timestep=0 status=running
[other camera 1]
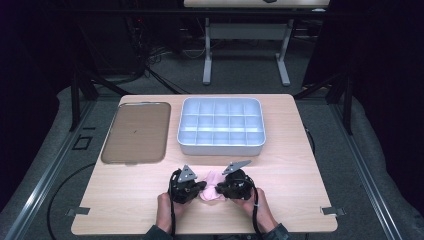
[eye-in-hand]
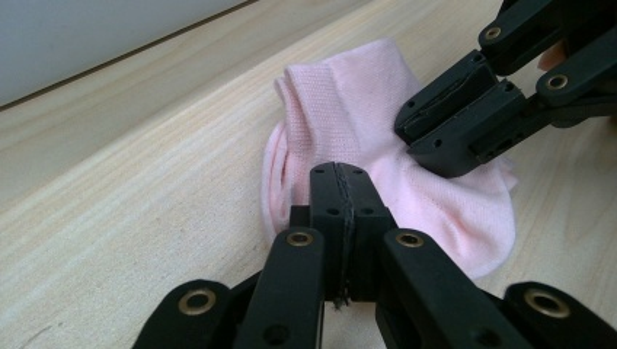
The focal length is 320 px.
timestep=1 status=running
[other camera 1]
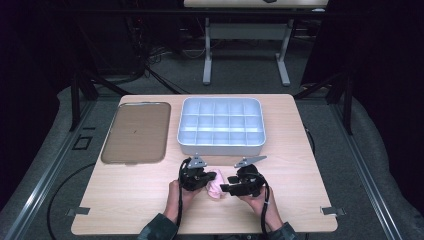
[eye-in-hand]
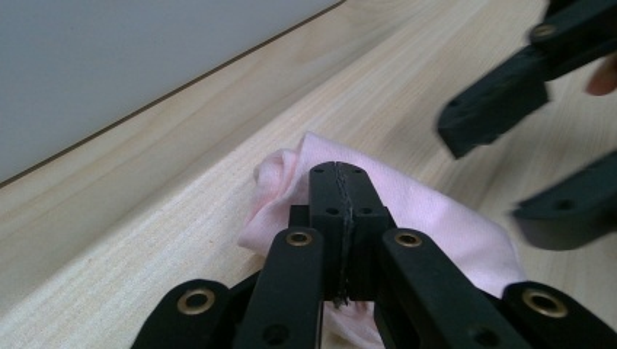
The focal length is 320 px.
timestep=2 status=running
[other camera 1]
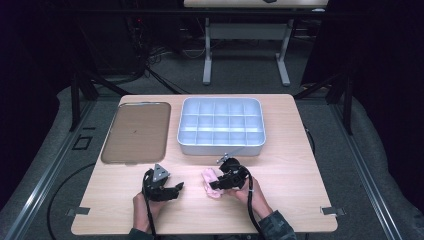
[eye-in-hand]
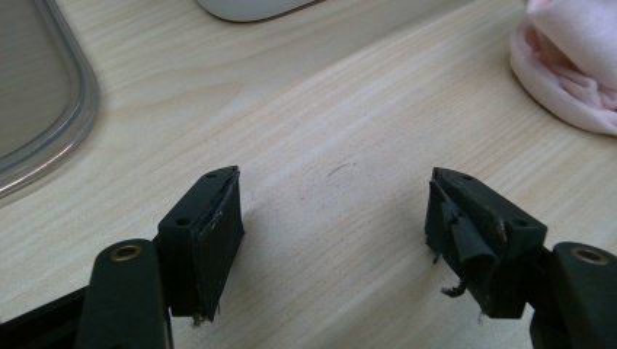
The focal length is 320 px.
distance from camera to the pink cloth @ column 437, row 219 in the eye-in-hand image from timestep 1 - 10.5 cm
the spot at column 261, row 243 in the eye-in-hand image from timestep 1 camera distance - 10.3 cm
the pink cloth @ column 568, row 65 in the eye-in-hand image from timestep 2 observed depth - 13.0 cm
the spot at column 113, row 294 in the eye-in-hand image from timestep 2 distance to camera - 5.2 cm
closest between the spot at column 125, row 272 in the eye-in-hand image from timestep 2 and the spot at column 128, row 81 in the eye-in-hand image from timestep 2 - the spot at column 125, row 272 in the eye-in-hand image from timestep 2
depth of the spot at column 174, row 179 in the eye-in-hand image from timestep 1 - 12.8 cm
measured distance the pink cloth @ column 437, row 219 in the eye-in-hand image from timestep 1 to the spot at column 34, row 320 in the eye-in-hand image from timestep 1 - 13.0 cm
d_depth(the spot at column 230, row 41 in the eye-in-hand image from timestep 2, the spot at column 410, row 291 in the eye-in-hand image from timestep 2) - 5.8 cm
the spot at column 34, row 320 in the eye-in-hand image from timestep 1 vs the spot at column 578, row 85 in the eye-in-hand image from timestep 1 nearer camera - the spot at column 34, row 320 in the eye-in-hand image from timestep 1
